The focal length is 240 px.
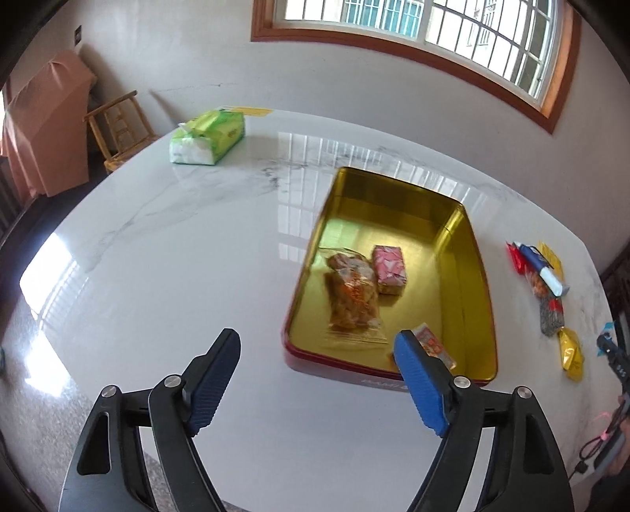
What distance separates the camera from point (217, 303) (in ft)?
0.695

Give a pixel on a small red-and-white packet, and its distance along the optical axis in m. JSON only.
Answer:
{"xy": [435, 347], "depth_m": 0.179}

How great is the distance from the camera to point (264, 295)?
0.224 meters

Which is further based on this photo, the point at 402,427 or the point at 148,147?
the point at 148,147

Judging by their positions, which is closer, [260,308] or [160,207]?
[260,308]

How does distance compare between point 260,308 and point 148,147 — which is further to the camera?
point 148,147

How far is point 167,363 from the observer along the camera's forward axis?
0.558ft

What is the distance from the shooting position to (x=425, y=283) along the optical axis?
0.250 metres

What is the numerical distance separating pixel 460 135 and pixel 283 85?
0.871m

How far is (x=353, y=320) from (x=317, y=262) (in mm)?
76

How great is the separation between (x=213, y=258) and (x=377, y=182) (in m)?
0.216

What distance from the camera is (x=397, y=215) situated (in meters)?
0.314

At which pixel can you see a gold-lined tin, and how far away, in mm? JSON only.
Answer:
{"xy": [470, 275], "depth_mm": 228}

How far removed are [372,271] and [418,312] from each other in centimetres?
6.5

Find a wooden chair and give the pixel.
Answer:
(117, 126)

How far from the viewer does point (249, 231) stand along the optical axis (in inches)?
10.64

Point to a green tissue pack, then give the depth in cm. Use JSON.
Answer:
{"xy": [208, 136], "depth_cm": 32.5}

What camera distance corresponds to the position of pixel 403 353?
9.9 cm

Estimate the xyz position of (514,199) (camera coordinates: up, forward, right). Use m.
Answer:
(0.171, 0.444, 0.508)

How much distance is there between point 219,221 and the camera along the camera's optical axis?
0.906 ft

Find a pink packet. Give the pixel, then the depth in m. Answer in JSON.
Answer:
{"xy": [389, 268], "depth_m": 0.224}

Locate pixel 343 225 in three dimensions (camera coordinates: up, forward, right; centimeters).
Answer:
(5.0, 29.0, 3.3)
